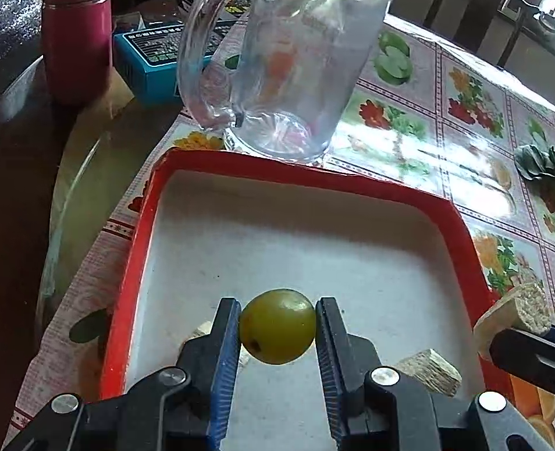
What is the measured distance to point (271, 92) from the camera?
20.8 cm

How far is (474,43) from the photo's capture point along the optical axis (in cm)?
116.2

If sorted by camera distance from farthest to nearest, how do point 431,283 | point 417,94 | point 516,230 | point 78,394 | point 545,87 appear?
point 545,87 → point 417,94 → point 516,230 → point 431,283 → point 78,394

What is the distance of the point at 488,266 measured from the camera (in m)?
0.254

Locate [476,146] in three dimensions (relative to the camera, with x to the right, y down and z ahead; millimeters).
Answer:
(223, -87, 350)

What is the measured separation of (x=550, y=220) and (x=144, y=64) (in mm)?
440

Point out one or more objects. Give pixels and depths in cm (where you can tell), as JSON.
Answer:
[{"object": "pink flask", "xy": [77, 32], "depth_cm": 24.1}, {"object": "red-rimmed tray", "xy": [295, 178], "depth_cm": 22.5}, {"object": "clear plastic jug", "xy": [295, 50]}, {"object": "blue box", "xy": [146, 59], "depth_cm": 25.1}, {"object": "green round fruit", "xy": [277, 326], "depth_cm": 11.0}]

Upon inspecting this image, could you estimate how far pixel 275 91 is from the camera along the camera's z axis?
20.8 centimetres

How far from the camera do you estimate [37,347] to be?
14.5 centimetres

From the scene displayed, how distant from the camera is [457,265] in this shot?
0.740 ft

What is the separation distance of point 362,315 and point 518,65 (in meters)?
1.636

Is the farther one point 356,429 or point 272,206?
point 272,206

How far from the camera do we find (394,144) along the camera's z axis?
0.315m

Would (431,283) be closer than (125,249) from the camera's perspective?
No

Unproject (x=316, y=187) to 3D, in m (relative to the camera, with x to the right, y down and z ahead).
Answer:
(0.025, -0.025, 0.230)

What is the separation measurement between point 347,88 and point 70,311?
0.213 metres

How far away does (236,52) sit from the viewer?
285 mm

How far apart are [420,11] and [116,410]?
1.585 m
